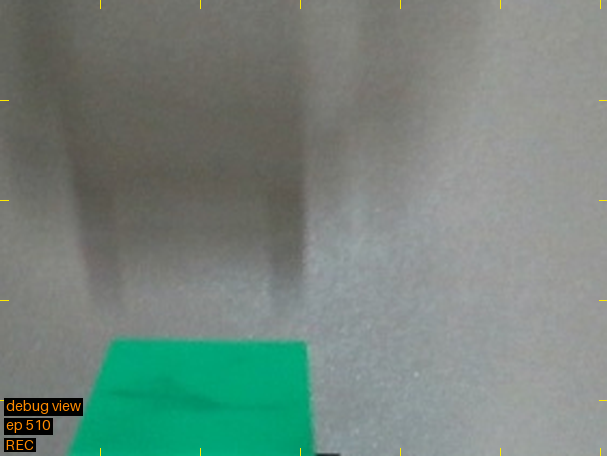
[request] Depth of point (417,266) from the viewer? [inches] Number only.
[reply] 7.9
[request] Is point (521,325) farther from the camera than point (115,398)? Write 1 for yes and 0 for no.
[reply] 1
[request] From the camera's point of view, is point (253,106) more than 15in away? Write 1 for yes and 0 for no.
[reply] 0
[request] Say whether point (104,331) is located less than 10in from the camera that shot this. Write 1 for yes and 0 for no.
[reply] 1
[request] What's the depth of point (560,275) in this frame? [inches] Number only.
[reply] 7.9
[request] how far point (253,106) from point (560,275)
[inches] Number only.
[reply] 3.3
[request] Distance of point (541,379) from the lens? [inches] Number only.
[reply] 8.3
